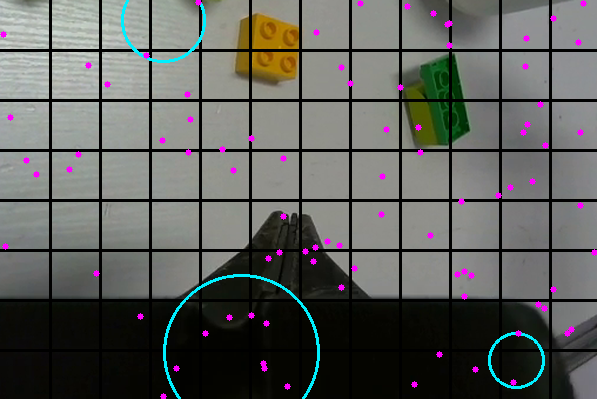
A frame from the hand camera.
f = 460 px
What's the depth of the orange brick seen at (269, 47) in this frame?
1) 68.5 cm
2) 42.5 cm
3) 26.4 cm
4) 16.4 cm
3
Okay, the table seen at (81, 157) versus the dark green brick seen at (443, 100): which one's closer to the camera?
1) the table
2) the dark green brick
1
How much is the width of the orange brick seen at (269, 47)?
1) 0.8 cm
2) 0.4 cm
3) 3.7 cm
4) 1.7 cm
3
